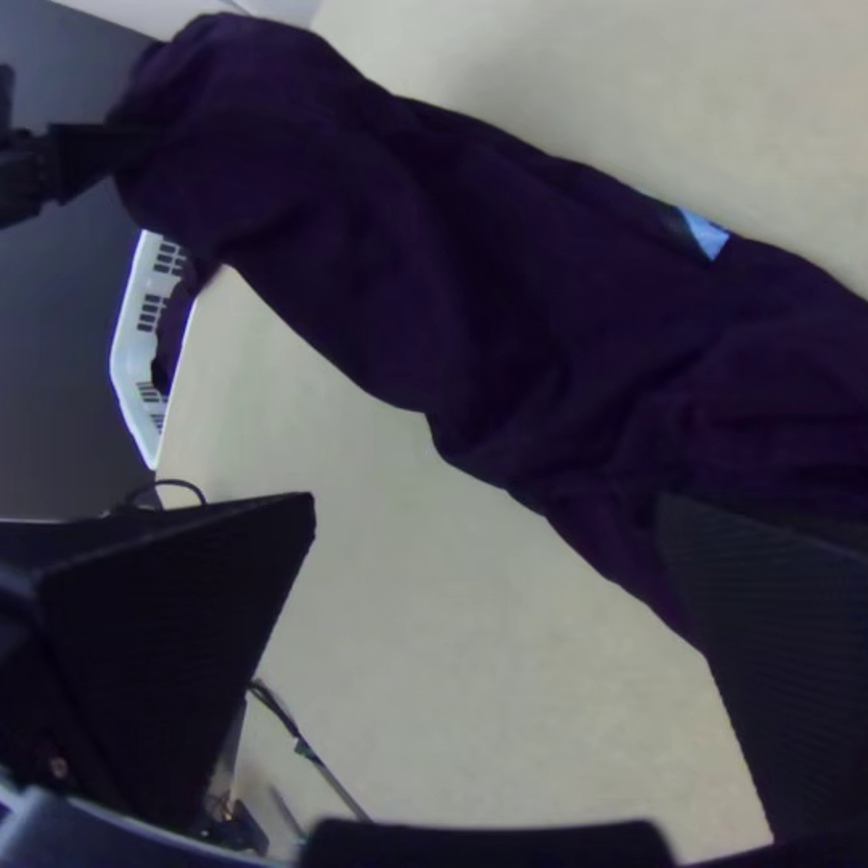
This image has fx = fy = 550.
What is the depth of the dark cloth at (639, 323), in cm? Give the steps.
True span ~ 17.7 cm
Endpoints: (552, 523), (687, 214)
Span in pixels = sqrt((687 - 552)**2 + (523 - 214)**2) = 337 px
Distance from the camera = focal length * true span / span in pixels = 550 * 17.7 / 337 = 28.9 cm
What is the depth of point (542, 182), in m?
0.30
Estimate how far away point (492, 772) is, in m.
0.30
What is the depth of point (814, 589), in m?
0.06
